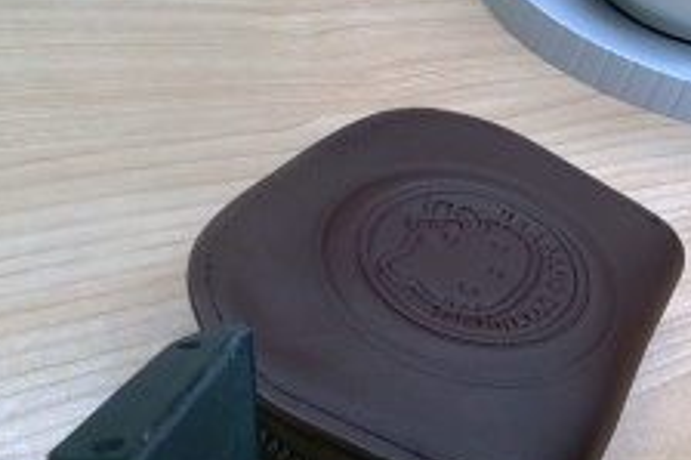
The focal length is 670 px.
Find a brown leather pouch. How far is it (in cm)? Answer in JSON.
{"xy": [442, 273], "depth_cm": 13.4}
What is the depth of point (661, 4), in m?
0.255
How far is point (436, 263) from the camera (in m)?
0.135
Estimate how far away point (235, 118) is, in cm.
19.7
